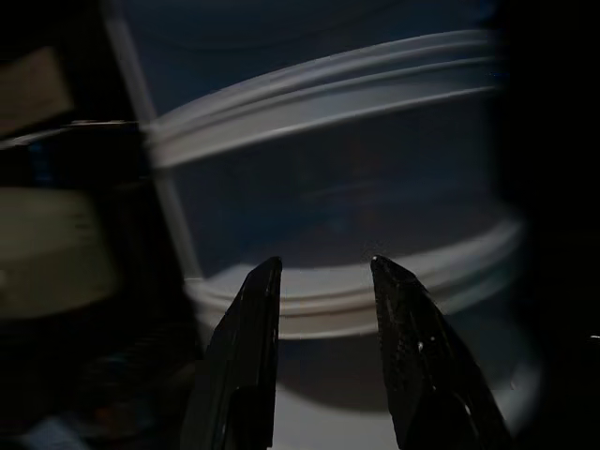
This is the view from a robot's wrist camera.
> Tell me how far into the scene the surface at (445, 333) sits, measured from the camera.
76 mm
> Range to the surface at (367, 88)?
182 mm
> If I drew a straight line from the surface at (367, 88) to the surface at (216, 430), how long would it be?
164 mm
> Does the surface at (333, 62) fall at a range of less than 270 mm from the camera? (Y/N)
Y
